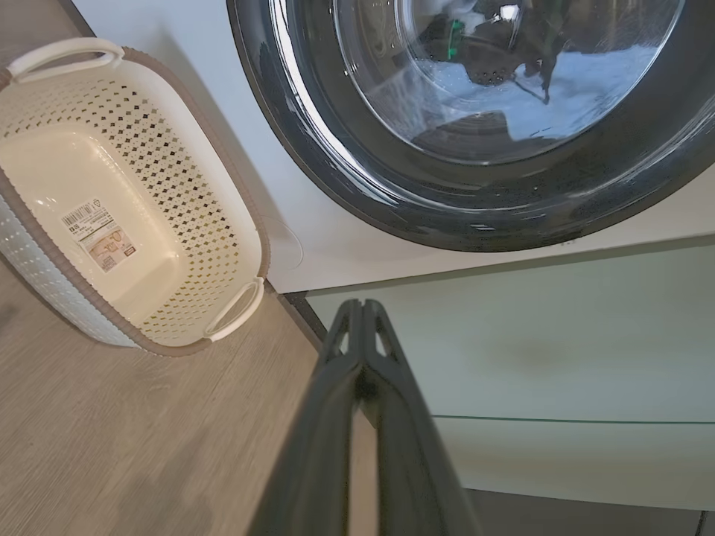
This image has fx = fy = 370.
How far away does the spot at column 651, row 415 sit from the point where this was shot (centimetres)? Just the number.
59.4
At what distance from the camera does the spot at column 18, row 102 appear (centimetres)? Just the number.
29.9
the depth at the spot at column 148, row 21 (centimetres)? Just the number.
40.1
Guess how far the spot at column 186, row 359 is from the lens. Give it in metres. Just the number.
0.515
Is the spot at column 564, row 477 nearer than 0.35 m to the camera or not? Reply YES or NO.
NO
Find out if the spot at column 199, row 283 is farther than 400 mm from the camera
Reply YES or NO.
YES
